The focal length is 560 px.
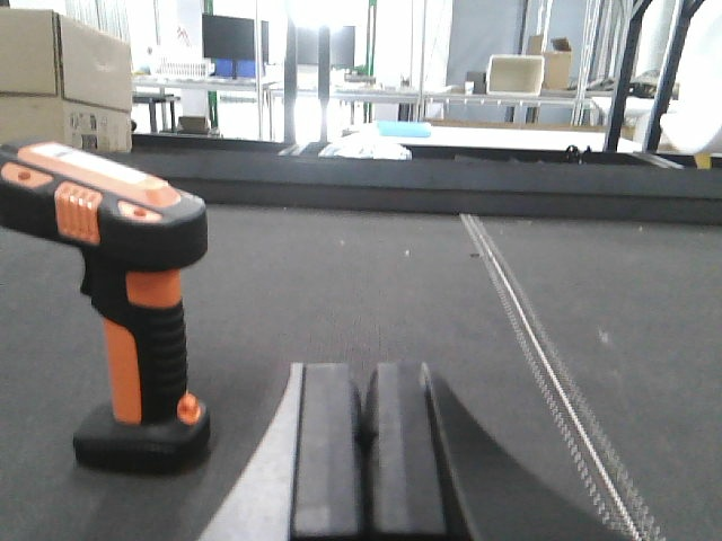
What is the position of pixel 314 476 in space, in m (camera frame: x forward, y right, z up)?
(0.086, -0.007, -0.034)

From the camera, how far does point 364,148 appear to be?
64.23 inches

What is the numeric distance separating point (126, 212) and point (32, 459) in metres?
0.173

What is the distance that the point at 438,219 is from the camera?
35.08 inches

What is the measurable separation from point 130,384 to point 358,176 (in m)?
0.629

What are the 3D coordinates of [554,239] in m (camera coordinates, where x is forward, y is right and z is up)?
(0.806, 0.276, 0.018)

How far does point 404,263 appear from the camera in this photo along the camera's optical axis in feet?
2.293

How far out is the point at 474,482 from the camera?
0.263 ft

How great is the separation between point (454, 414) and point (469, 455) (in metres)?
0.013

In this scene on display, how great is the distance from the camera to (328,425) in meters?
0.097

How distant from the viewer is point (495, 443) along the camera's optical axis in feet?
0.301

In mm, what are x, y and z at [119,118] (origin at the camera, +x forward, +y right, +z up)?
(1120, -482, 265)

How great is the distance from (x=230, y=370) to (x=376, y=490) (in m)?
0.379

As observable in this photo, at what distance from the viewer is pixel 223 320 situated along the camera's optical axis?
20.72 inches

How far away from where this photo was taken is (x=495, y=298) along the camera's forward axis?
1.974 feet

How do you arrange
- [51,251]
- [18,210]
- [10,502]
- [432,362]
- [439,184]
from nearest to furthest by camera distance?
[18,210], [10,502], [432,362], [51,251], [439,184]

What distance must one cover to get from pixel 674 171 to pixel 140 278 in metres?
0.866

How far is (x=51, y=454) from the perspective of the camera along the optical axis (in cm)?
34.2

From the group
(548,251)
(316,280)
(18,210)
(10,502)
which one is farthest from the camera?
(548,251)

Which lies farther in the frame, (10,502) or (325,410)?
(10,502)

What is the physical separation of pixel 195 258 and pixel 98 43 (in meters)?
0.895

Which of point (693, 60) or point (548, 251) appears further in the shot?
point (693, 60)
